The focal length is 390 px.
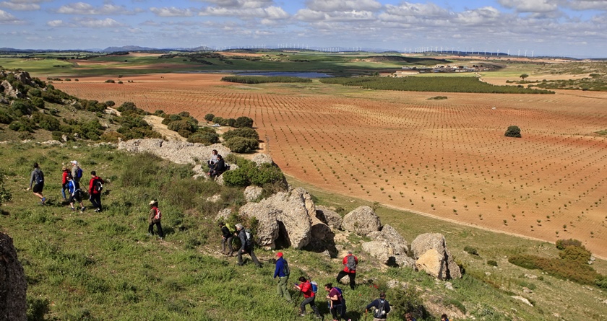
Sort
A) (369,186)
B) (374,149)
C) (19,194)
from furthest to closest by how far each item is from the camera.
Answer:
(374,149), (369,186), (19,194)

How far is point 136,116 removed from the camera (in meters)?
45.5

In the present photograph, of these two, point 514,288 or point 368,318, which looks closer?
point 368,318

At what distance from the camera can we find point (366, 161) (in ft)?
145

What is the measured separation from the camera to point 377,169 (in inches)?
1617

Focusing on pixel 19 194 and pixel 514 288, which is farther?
pixel 514 288

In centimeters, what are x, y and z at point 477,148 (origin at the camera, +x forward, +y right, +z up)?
(5344, 2369, 158)

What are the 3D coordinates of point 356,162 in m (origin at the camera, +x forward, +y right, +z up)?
(43.34, 5.87, -0.24)

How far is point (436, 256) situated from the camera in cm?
1520

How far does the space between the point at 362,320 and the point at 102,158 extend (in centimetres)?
1533

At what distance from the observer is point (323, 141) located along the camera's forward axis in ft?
180

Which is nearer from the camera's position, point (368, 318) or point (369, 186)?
point (368, 318)

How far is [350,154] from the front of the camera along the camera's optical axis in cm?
4750

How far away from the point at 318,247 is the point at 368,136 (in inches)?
1806

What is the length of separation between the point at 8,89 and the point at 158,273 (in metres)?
35.0

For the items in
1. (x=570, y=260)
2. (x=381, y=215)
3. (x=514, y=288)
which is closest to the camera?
(x=514, y=288)

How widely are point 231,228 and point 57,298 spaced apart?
5.55 metres

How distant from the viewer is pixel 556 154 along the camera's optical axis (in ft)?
169

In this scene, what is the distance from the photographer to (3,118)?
27.7 metres

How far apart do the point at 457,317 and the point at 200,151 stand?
48.8ft

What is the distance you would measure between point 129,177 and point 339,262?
31.1ft

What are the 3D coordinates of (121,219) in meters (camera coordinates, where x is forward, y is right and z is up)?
(13.28, -6.18, -2.01)

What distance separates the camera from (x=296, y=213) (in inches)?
579
